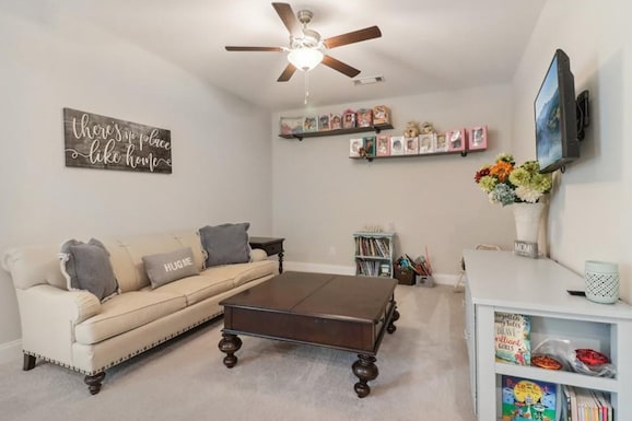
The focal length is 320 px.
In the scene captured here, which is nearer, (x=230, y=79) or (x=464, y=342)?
(x=464, y=342)

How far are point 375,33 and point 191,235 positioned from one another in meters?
2.61

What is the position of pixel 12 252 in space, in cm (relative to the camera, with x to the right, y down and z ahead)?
(-203, 28, 210)

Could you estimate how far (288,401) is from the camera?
1756 mm

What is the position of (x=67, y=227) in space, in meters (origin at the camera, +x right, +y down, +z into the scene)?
(-2.01, 0.14, 2.54)

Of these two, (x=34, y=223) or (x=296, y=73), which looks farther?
(x=296, y=73)

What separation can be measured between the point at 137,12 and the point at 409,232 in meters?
3.89

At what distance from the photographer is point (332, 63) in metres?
2.70

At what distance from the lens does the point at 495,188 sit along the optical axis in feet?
7.50

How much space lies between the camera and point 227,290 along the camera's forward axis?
292 centimetres

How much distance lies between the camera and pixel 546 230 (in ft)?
7.86

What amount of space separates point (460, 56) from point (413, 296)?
8.71 ft

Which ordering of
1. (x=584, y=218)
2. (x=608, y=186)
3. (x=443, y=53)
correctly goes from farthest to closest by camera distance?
(x=443, y=53) → (x=584, y=218) → (x=608, y=186)

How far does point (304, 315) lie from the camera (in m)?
1.94

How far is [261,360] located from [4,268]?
6.16 ft

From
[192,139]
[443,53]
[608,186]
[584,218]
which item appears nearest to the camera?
[608,186]

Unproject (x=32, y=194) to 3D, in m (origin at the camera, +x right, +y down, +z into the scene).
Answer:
(-2.11, -0.12, 2.33)

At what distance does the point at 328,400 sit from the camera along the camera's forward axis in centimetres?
176

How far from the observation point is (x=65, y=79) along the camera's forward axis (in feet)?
8.33

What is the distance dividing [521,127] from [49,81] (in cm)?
430

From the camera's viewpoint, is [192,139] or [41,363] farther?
[192,139]

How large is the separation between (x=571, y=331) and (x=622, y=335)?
227 mm

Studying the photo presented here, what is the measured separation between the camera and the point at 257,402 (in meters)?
1.75
